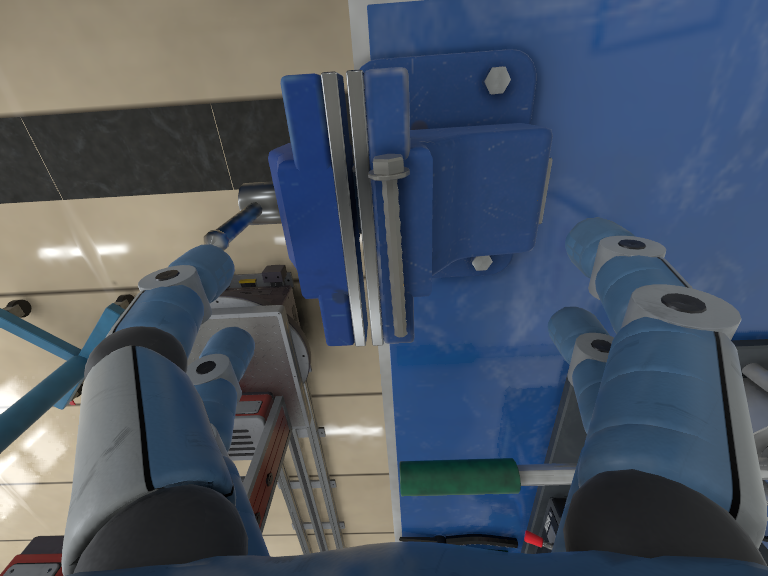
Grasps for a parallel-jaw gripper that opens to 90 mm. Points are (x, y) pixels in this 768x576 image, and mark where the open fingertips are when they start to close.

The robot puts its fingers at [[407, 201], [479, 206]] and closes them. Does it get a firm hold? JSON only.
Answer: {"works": false, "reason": "misses"}

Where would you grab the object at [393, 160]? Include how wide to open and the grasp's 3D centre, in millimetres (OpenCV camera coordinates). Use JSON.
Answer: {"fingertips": [[387, 125], [391, 198]], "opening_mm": 31, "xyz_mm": [2, -56, 153]}

